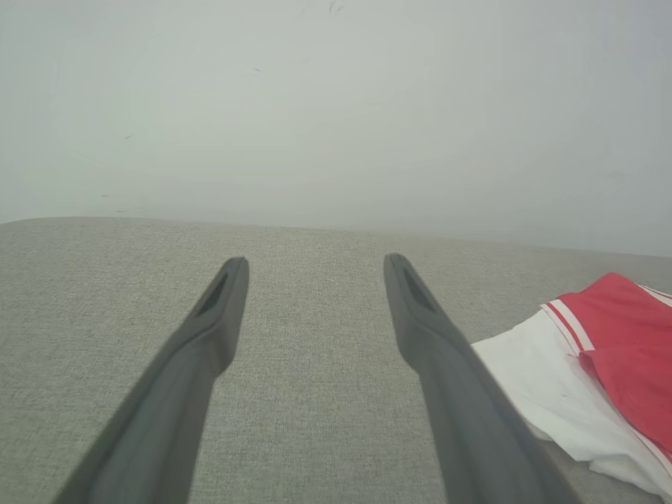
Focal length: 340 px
Taking depth into account, what's the distance between the surface at (551, 423) and the surface at (236, 45)?
55.3 cm.
i need the depth for the surface at (236, 45)
47.1 cm.
Of the two, the surface at (551, 423) and the surface at (416, 142), which is closest to the camera?
The surface at (551, 423).
What's the camera's distance to the surface at (83, 439)?
17.7 cm.
What's the z-distance of the surface at (12, 234) from the camera?
35.0 cm.
From this vantage point, how far off is the surface at (316, 101)?
51.5 cm.
What distance is the surface at (666, 126) from the camera at?
56.8 cm.
How far is the surface at (83, 439) to the surface at (666, 126)?
87.4 cm.
